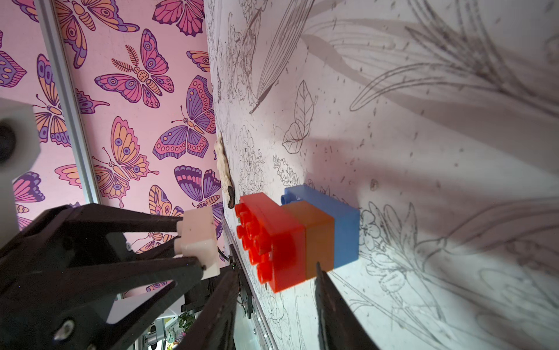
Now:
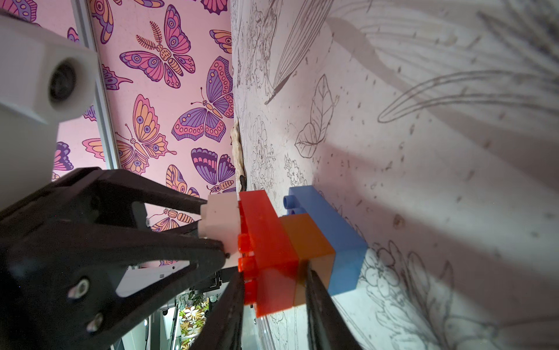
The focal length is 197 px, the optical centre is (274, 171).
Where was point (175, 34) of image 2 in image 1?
[152, 56]
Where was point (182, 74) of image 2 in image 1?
[160, 94]
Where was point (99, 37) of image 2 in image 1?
[72, 62]
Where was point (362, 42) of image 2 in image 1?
[332, 52]
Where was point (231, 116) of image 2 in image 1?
[212, 132]
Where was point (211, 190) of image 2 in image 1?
[197, 207]
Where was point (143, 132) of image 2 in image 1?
[122, 154]
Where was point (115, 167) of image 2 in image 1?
[92, 194]
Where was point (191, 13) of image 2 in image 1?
[167, 36]
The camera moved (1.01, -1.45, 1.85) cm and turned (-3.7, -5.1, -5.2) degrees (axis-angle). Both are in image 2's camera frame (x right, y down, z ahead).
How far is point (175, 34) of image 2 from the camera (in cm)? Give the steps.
Match in image 1: (152, 56)
Lens distortion: small, but non-square pixels can throw off triangulation
Depth by eye ≈ 59.6 cm
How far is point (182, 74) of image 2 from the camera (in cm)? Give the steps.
Match in image 1: (160, 94)
Lens distortion: small, but non-square pixels can throw off triangulation
Depth by eye ≈ 63.1 cm
